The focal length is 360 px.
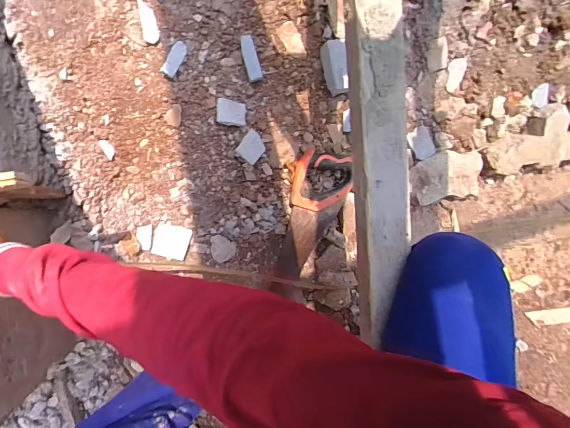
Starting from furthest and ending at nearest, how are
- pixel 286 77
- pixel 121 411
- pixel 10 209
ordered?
1. pixel 286 77
2. pixel 10 209
3. pixel 121 411

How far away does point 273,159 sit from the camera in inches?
30.86

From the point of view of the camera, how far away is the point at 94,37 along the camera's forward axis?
663 mm

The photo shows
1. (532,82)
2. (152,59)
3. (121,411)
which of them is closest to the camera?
(121,411)

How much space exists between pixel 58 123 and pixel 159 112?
20.3 centimetres

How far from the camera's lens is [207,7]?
2.267ft

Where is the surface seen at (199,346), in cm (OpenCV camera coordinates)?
(-7.1, 11.0, 29.4)

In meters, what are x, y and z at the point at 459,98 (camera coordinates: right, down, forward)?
(0.393, -0.261, 0.857)

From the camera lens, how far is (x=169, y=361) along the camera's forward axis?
0.987 ft

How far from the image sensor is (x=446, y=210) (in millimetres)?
918

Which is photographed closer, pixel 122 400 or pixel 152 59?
pixel 122 400

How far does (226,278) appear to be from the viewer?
0.829m

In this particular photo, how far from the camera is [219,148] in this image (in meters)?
0.752

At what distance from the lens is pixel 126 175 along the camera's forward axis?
74.5cm

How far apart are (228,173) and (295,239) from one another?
0.207 m

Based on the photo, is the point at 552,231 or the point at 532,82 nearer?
the point at 532,82

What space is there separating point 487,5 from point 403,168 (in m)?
0.549

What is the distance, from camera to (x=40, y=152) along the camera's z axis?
677mm

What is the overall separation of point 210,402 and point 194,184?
53.4 cm

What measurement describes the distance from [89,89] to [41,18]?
15.4cm

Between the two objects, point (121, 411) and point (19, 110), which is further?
point (19, 110)

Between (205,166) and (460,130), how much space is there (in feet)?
1.967

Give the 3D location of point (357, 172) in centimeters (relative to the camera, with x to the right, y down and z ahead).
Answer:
(9.9, -5.7, 51.4)
